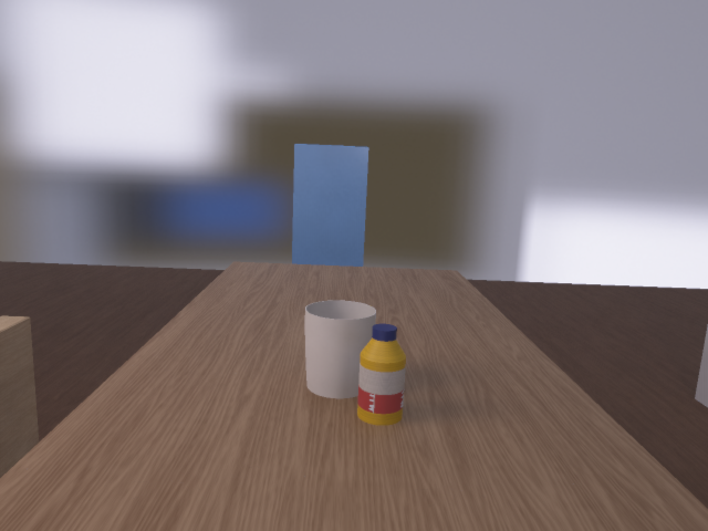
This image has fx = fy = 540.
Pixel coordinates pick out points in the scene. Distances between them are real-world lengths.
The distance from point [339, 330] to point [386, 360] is 0.087 meters.
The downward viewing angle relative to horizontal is 11 degrees.
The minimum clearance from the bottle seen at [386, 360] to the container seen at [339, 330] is 0.025 meters.
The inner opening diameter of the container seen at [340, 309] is 0.095 meters.
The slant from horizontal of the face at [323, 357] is 87 degrees.
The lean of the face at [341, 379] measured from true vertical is 4 degrees.
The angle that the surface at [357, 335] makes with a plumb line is 2 degrees.
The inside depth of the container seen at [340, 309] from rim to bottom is 0.107 meters.
